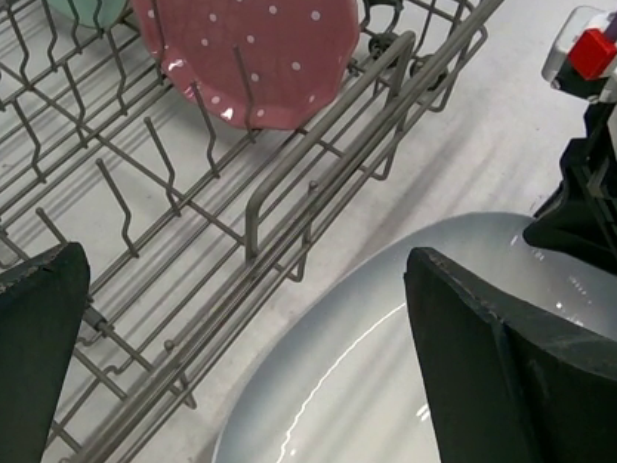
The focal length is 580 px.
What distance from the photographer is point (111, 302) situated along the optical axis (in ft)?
1.359

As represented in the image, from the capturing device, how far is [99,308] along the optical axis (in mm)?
412

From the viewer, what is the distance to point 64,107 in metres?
0.489

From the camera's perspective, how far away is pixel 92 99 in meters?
0.497

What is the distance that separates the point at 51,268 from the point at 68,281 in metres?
0.011

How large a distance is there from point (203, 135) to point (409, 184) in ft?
0.586

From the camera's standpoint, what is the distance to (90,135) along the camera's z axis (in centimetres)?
46.5

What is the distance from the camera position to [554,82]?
30.8cm

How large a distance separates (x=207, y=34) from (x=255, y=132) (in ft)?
0.283

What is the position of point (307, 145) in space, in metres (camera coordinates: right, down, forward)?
(-0.001, -0.037, 0.249)

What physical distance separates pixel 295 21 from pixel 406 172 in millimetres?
165

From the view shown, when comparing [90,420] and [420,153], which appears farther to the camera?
[420,153]

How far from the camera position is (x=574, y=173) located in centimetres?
33.7

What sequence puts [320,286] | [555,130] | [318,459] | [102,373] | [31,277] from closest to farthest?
[31,277], [102,373], [318,459], [320,286], [555,130]

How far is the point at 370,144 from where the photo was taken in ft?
1.081

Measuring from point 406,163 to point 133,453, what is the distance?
308 millimetres

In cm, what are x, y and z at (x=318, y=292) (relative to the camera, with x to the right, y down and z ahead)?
(0.7, 4.4, 43.8)

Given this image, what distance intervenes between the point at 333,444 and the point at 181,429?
3.92 inches

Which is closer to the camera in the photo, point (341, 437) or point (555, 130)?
point (341, 437)

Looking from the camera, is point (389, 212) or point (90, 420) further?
point (389, 212)

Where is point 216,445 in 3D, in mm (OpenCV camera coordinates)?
(-55, 128, 353)

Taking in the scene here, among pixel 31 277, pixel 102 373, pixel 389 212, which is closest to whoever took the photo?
pixel 31 277

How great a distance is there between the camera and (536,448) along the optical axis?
0.082 m
